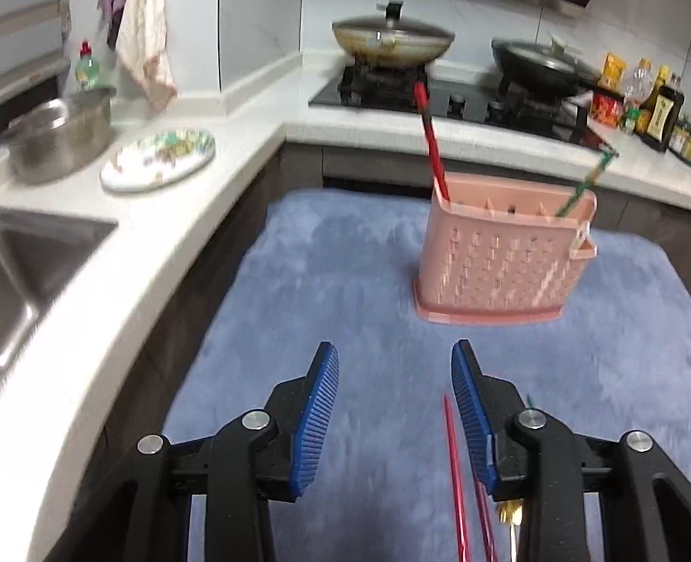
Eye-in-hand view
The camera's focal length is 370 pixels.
I want to know how far the red chopstick near (431,144) is from the camera.
A: 131.1 cm
B: 268.4 cm
C: 31.3 cm
D: 64.1 cm
Answer:
C
From the camera's point of view, is the patterned plate near (160,159) more than 30 cm away?
A: No
B: Yes
Answer:
B
depth of the pink utensil basket near (503,255)
A: 55.3 cm
B: 32.4 cm
Answer:
B
Find the distance between the blue cloth near (333,285) and the red chopstick near (431,144).
A: 19.8 cm
B: 11.4 cm
C: 6.6 cm
Answer:
A
Kindly provide the distance between the patterned plate near (160,159) and the white counter near (154,237).
A: 21.2 cm
B: 38.2 cm
C: 68.9 cm
D: 11.8 cm
Answer:
A
How far does the surface at (649,266) lie from the point of view of this shot?
A: 66.0 cm
B: 32.3 cm
C: 46.1 cm
Answer:
C
What's the camera depth reading for the surface at (207,166)?
A: 52.2 cm
B: 100.6 cm
Answer:
A
